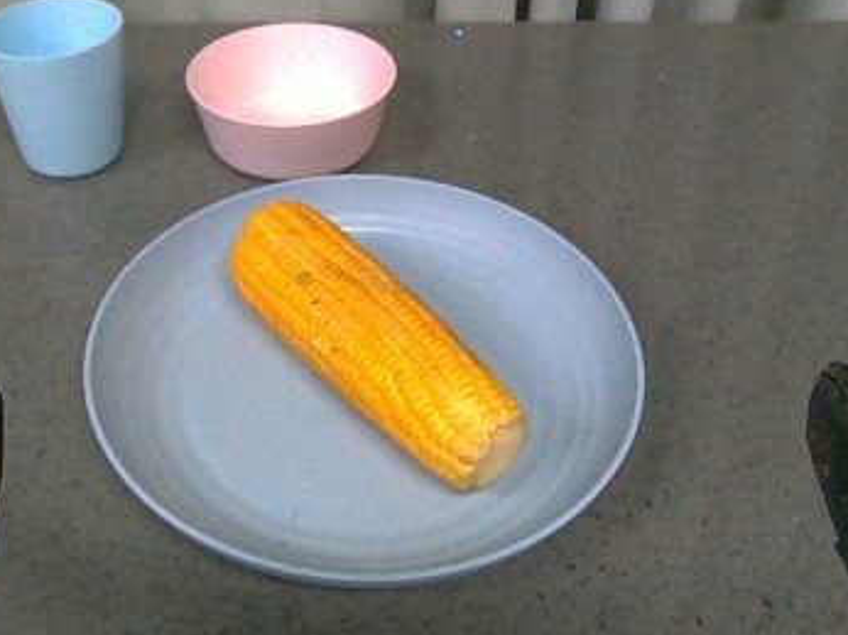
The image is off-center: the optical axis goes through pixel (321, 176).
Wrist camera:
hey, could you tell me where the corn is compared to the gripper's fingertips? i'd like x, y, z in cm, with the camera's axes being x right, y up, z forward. [-0.5, -2.6, 28.7]
